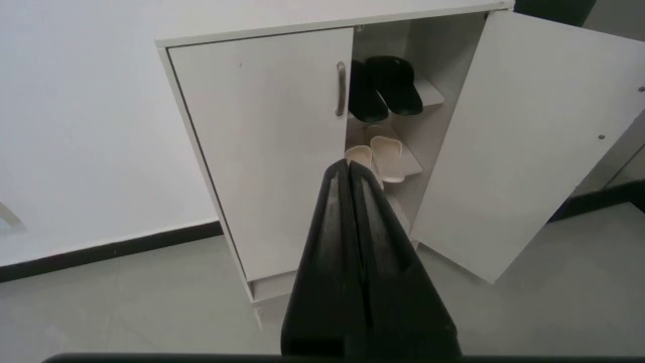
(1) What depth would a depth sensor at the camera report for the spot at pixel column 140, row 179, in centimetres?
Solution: 90.0 cm.
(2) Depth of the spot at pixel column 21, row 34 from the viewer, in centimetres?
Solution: Approximately 61.5 cm.
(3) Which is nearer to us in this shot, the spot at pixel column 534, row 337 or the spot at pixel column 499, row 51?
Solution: I'd say the spot at pixel column 499, row 51.
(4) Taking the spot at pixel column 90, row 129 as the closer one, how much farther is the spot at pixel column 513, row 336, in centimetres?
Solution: Just about 20.5 cm.
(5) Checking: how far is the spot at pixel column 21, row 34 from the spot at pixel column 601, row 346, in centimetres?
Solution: My estimate is 162.4 cm.
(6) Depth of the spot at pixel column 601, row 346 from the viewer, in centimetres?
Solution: Looks like 98.0 cm.
